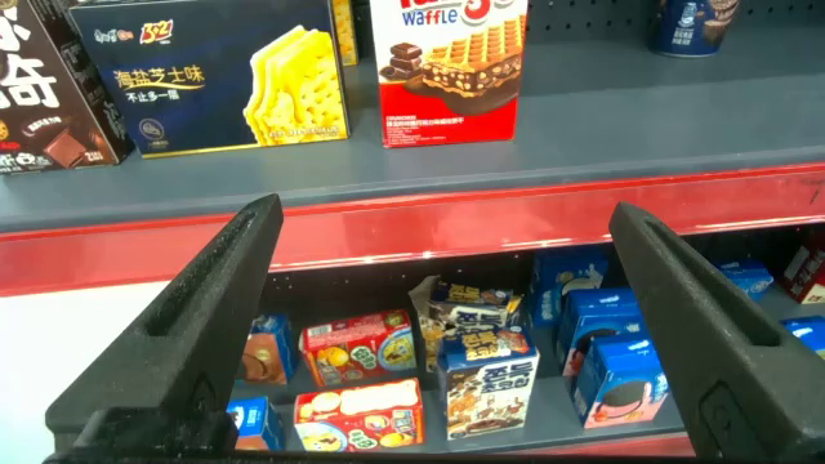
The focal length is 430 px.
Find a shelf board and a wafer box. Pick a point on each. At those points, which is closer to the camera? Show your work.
Shelf board: at (634, 114), depth ≈ 34.6 cm
Wafer box: at (447, 43), depth ≈ 26.2 cm
Depths: 26.2 < 34.6
Answer: wafer box
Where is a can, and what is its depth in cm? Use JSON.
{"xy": [691, 23], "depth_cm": 42.3}
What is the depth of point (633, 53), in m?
0.460
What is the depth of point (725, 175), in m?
0.275
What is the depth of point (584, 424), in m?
0.499
